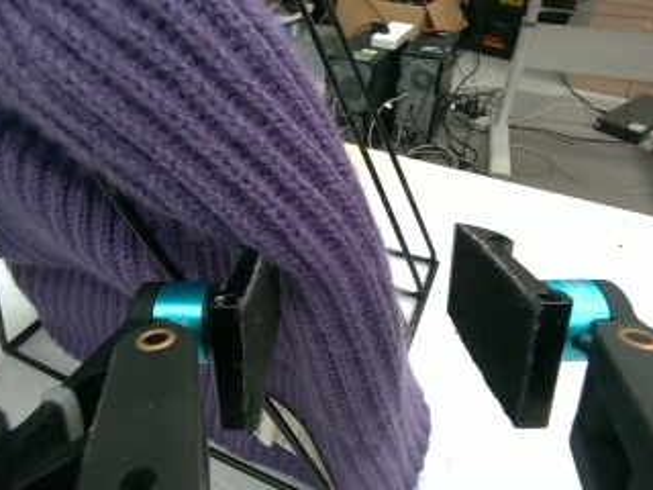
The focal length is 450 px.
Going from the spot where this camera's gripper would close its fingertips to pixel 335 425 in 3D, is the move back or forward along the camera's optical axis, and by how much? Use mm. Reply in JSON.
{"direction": "forward", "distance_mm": 25}

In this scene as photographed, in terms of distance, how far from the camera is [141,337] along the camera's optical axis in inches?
2.65

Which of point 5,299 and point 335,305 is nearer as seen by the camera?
point 335,305

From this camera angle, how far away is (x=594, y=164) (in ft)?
5.387

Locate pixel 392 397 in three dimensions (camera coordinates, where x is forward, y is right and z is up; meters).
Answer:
(0.138, 0.021, -0.047)

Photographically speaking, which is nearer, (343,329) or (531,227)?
(343,329)

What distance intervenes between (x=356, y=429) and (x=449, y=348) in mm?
115

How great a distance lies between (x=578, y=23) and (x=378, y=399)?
2531mm

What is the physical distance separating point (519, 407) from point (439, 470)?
0.128m

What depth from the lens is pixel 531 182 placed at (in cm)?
154.4

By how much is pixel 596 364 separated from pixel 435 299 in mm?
199

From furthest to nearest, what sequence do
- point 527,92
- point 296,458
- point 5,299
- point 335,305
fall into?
1. point 527,92
2. point 5,299
3. point 296,458
4. point 335,305

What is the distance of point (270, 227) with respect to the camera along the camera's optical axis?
10.6cm

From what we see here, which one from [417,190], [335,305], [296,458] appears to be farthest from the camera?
[417,190]

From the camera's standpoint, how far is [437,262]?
28.0 cm

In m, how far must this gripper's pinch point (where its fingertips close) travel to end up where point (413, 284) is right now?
0.165

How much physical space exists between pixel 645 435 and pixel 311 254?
2.89 inches

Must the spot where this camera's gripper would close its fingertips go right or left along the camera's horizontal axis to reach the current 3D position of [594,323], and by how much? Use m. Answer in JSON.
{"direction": "right", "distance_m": 0.039}

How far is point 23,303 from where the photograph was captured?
0.833 feet

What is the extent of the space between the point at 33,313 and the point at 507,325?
26.0 cm

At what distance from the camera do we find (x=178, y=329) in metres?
0.069

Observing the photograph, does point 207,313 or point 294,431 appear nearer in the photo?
point 207,313

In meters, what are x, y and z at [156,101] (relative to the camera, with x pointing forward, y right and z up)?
(0.095, -0.037, 0.031)

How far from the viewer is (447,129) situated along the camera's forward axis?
1804mm

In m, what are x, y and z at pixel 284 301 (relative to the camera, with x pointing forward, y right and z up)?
(0.121, -0.011, -0.015)

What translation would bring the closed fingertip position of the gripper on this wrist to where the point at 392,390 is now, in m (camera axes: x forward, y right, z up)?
(0.025, 0.013, -0.039)

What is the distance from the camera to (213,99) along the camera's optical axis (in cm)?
9.7
